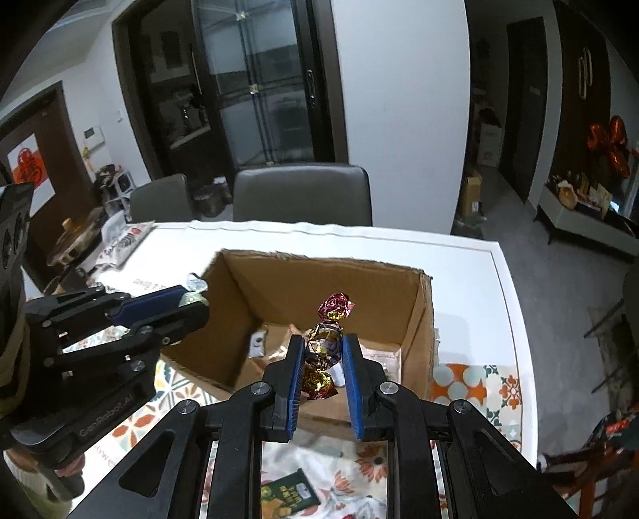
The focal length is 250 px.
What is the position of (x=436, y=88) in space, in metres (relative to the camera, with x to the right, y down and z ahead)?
(0.505, -0.830, 0.775)

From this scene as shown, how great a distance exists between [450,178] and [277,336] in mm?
1183

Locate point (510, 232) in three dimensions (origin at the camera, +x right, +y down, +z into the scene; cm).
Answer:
(153.3, -35.3, 157.2)

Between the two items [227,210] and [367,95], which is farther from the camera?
[227,210]

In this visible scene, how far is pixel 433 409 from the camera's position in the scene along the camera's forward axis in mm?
69

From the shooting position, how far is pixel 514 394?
0.235 meters

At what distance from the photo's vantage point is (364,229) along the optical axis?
532mm

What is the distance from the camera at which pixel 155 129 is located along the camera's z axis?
4.436 feet

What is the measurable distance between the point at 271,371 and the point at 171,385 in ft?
1.118

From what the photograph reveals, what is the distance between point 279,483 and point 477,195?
143.5cm

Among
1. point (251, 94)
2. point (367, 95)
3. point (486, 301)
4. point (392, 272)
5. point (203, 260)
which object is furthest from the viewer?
point (251, 94)

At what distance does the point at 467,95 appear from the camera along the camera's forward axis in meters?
0.742

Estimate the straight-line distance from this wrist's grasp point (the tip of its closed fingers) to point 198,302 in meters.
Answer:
0.087

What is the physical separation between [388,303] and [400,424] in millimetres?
205

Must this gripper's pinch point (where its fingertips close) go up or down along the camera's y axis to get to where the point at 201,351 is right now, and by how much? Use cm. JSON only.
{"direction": "down", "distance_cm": 5.1}

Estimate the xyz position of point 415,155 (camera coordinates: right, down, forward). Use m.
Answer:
(0.456, -0.591, 1.054)

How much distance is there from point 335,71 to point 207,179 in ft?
5.837

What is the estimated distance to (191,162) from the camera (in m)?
1.869

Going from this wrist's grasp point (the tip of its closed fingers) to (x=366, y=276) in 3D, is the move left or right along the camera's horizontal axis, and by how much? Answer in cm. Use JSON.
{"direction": "right", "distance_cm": 4.1}

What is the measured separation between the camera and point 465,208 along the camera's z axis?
1.180m

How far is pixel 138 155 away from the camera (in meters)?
1.363

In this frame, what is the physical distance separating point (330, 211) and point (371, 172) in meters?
0.766

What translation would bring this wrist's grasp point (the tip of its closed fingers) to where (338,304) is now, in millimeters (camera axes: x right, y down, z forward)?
(8, -20, 13)

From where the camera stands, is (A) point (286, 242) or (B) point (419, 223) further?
(B) point (419, 223)

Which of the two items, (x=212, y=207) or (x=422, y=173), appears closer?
(x=422, y=173)

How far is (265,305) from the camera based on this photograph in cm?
33.2

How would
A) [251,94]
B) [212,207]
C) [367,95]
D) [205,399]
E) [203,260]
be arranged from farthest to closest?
[212,207]
[251,94]
[367,95]
[203,260]
[205,399]
